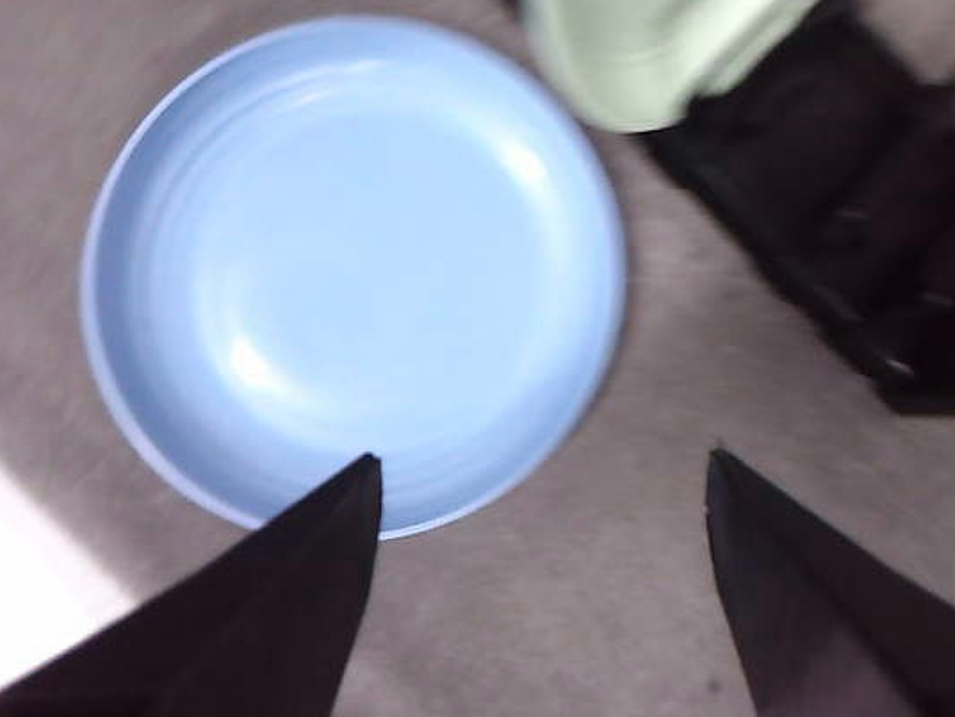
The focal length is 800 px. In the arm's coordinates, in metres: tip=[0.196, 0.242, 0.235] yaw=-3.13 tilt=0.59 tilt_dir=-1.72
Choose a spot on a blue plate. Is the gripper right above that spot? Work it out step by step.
Blue plate: pixel (353, 263)
Going straight down, the gripper lands at: (487, 465)
Gap right in the picture ≈ -0.057 m
Gap up in the picture ≈ 0.081 m
Picture right, in the arm's axes = (cos(yaw), sin(yaw)) = (cos(-3.13), sin(-3.13)) = (-1.000, -0.012)
Picture up, in the arm's axes = (-sin(yaw), cos(yaw)) = (0.012, -1.000)
Move = gap right * picture right + gap up * picture up = -0.057 * (-1.000, -0.012) + 0.081 * (0.012, -1.000) = (0.058, -0.080) m
Goal = tip + move = (0.196, 0.242) + (0.058, -0.080) = (0.254, 0.162) m
Distance to move = sqrt(0.058^2 + (-0.080)^2) = 0.099 m
Lined up (within 0.02 m)? 0.099 >= 0.02, so no
